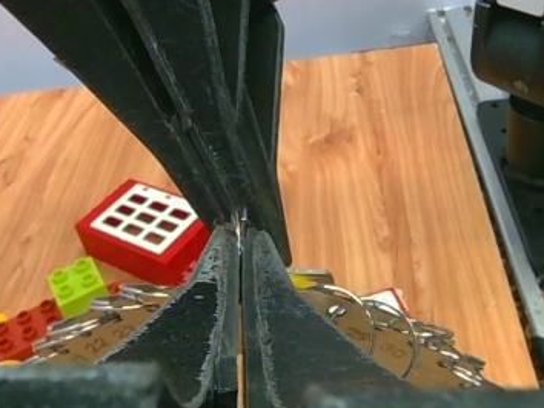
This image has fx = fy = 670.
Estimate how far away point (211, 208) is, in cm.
16.2
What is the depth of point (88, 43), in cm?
14.8
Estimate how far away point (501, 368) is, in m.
0.38
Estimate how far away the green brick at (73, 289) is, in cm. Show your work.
Physical size ≈ 3.1 cm
Edge pixels: (54, 298), (100, 277)
Size in the image = √((100 − 54)² + (298 − 277)²) = 51 px
Depth = focal length × physical size ÷ size in the image = 670 × 3.1 ÷ 51 = 40.7 cm
